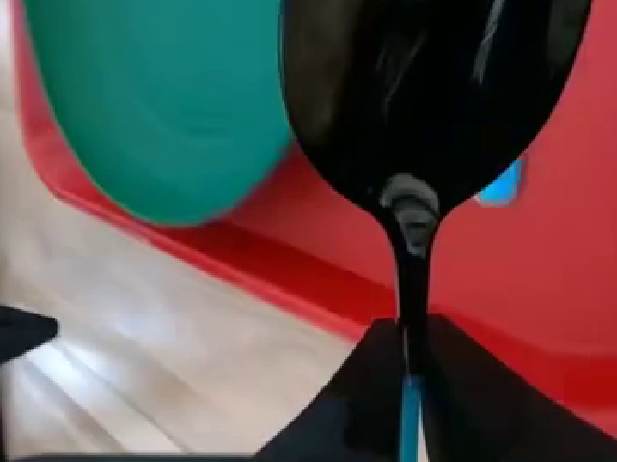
Operator: Who's closer to the camera, the spot at pixel (354, 243) or the spoon at (439, 52)?
A) the spot at pixel (354, 243)
B) the spoon at (439, 52)
Robot: B
Operator: Which lies at a shorter distance from the camera: the spot at pixel (590, 71) or the spot at pixel (124, 413)?
A) the spot at pixel (124, 413)
B) the spot at pixel (590, 71)
Robot: B
Operator: The spot at pixel (268, 86) and the spot at pixel (174, 401): how much farther off is the second one?
A) 12.0 centimetres
B) 17.2 centimetres
Robot: A
Operator: If you stretched a string from the spot at pixel (354, 243) straight to the spoon at (439, 52), how long would it be?
A) 5.3 centimetres
B) 26.6 centimetres
C) 9.1 centimetres
D) 15.5 centimetres
Robot: D
Operator: does the camera sit more than 60 centimetres from the spot at pixel (164, 275)
A) No
B) Yes
Robot: A
Operator: How far apart, point to point, are the spot at pixel (590, 71) and the spot at pixel (268, 86)?
A) 22.0 centimetres
B) 13.2 centimetres
Robot: B
Operator: From the camera, how far is the spot at pixel (207, 263)?
A) 56.6 centimetres
B) 14.3 centimetres
C) 7.2 centimetres
D) 28.4 centimetres
Robot: D
